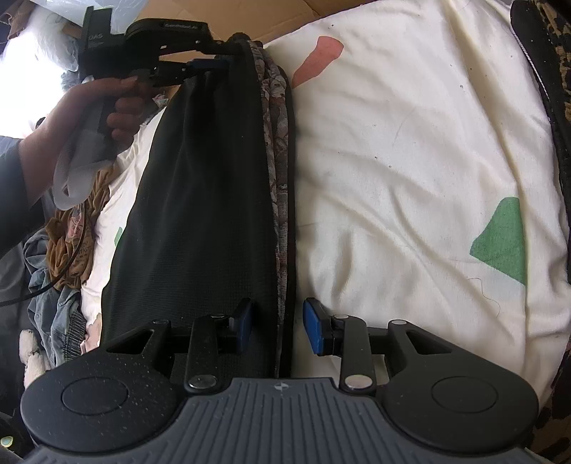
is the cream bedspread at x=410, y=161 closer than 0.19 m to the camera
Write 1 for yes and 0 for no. 1
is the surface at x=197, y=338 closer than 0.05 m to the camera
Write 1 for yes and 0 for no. 0
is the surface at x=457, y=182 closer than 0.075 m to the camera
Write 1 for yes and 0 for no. 0
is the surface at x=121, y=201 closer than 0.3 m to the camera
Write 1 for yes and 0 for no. 0
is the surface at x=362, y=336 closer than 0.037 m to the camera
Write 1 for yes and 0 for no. 0
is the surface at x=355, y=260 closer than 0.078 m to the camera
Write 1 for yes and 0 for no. 0
